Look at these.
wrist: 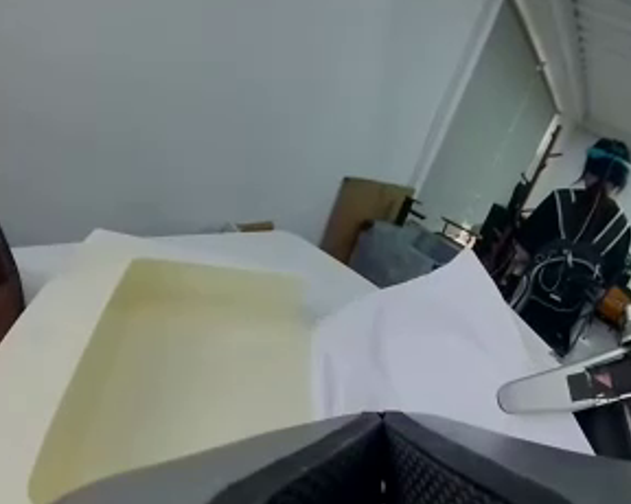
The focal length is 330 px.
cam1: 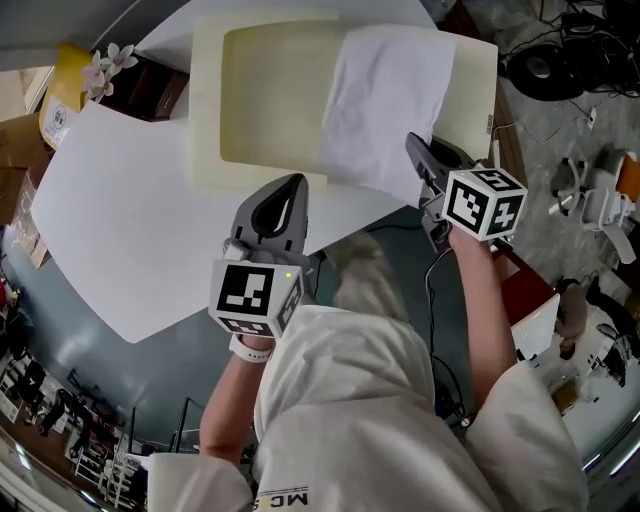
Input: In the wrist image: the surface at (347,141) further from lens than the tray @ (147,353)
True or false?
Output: true
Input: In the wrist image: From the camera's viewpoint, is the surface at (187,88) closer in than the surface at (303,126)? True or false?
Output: true
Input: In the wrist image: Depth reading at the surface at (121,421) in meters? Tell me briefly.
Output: About 0.22 m.
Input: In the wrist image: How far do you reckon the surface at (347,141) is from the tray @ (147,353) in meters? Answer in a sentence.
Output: The distance is about 1.30 m.
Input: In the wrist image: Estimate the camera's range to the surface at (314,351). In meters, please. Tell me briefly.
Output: Roughly 0.35 m from the viewpoint.
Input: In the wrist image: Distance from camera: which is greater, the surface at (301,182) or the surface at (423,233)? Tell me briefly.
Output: Probably the surface at (423,233).
